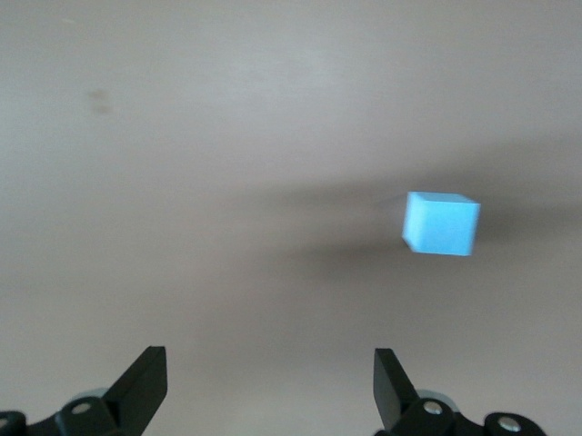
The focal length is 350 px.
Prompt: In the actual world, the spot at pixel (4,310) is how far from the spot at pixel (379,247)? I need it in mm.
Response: 558 millimetres.

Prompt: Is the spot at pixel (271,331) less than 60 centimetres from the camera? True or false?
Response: True.

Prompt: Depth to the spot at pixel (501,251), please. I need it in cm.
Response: 45.0 centimetres.

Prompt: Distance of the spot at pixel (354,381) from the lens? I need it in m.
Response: 0.519 metres.

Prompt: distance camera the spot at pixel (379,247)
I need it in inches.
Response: 18.0 inches.

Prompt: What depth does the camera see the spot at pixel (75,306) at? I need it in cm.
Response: 51.4 centimetres.

